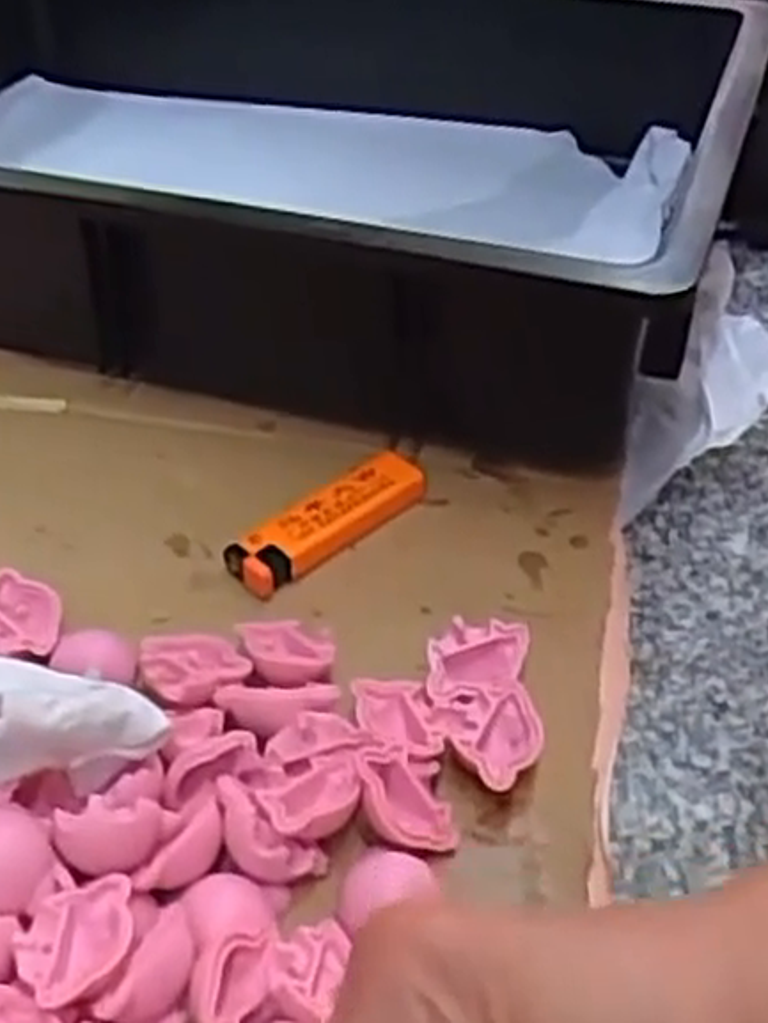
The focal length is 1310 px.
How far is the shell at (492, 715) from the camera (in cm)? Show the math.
Edges: (471, 624), (497, 793)
Physical size ≈ 5.3 cm
Size in the image = √((497 − 471)² + (793 − 624)²) = 171 px
Distance = focal length × physical size ÷ size in the image = 1310 × 5.3 ÷ 171 = 40.6 cm
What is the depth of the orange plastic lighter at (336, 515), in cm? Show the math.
Edges: (236, 579), (419, 465)
Physical size ≈ 7.8 cm
Size in the image = √((419 − 236)² + (579 − 465)²) = 216 px
Distance = focal length × physical size ÷ size in the image = 1310 × 7.8 ÷ 216 = 47.3 cm
